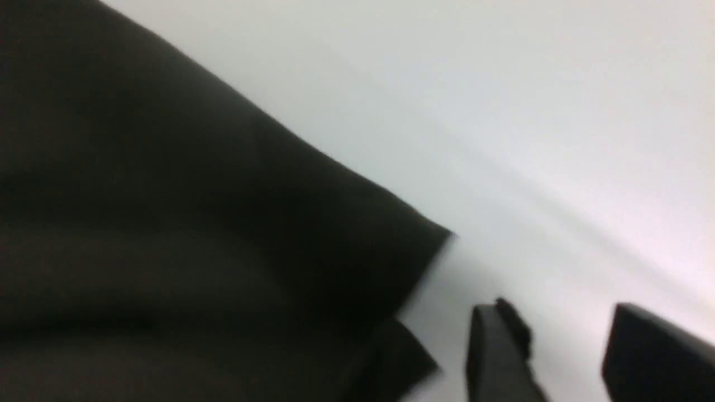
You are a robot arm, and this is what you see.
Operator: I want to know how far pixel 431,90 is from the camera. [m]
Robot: 0.182 m
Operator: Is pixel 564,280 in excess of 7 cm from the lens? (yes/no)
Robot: yes
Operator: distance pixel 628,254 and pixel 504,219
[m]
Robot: 0.042 m
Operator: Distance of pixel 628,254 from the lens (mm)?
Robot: 170 mm
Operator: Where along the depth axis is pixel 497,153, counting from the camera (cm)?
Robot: 17.8 cm
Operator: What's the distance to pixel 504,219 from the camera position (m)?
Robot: 0.177 m
